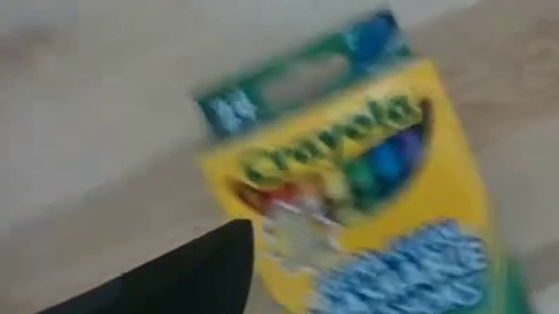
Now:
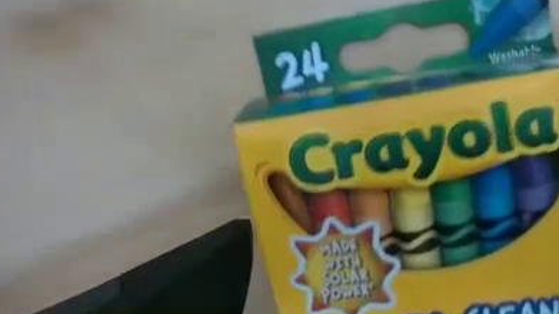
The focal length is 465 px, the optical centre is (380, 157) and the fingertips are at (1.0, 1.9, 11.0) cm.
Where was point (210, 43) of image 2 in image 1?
[148, 70]
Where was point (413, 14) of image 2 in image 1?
[306, 56]
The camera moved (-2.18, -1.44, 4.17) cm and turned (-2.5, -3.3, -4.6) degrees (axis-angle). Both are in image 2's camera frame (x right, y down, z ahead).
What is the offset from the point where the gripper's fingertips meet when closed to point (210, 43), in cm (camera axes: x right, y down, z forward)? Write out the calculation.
Same point in image 1: (148, 70)
Lens distortion: small, but there's too little parallax to triangulate reliably
Depth by eye ≈ 12.0 cm
Right of the camera = (x - centre x) * depth / focal length = (210 - 380) * 12.0 / 465 = -4.4 cm
Down from the camera = (y - centre y) * depth / focal length = (43 - 157) * 12.0 / 465 = -2.9 cm
Offset = (right, down, depth) - fingertips = (-4.4, -2.9, 12.0) - (1.0, 1.9, 11.0) = (-5.4, -4.8, 1.0) cm
Would the fingertips close on that exact spot? no
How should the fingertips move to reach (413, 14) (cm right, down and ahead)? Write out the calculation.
Same point in image 1: (306, 56)
Lens distortion: small
Without the rotation = (306, 56) rotated by (2.5, 3.3, 4.6) degrees = (342, 31)
Parallax in x = 342 - 413 = -71 px
Pixels from centre = 342 - 380 = -38 px
Depth = (focal length * move right - pixels from centre * move ahead) / parallax = (465 * (-2.18) - (-38) * 4.17) / (-71) = (-1013.7 - (-158.46)) / (-71) = -855.24 / (-71) = 12.0 cm
Right of the camera = (x - centre x) * depth / focal length = (413 - 380) * 12.0 / 465 = 0.9 cm
Down from the camera = (y - centre y) * depth / focal length = (14 - 157) * 12.0 / 465 = -3.7 cm
Offset = (right, down, depth) - fingertips = (0.9, -3.7, 12.0) - (1.0, 1.9, 11.0) = (-0.1, -5.6, 1.0) cm
Would the fingertips close on that exact spot? no
